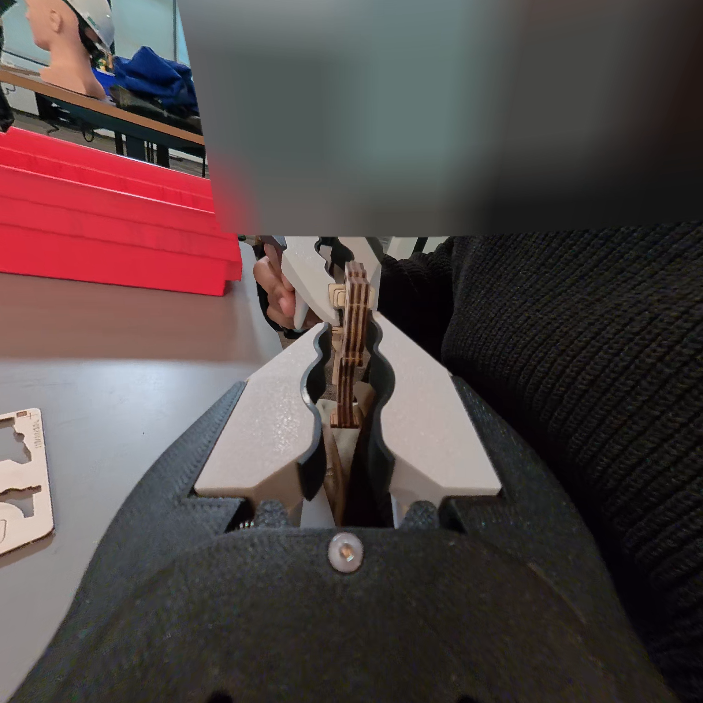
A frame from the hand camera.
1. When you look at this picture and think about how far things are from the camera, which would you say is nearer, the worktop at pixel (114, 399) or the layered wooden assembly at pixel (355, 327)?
the layered wooden assembly
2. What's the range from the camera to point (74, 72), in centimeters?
115.2 centimeters
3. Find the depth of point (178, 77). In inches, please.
45.8 inches
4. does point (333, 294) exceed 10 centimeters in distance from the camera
yes
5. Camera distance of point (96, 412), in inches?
7.9 inches
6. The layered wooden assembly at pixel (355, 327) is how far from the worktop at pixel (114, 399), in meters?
0.196 meters
